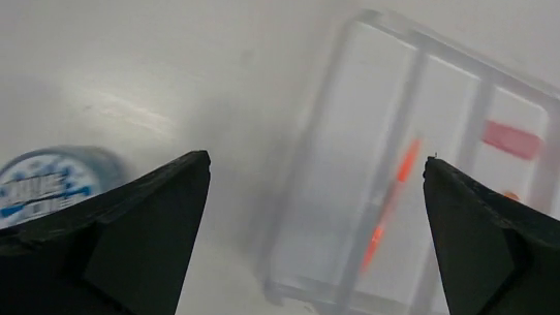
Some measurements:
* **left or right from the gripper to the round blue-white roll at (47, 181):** Left.
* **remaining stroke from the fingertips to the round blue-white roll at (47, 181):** 0.042m.
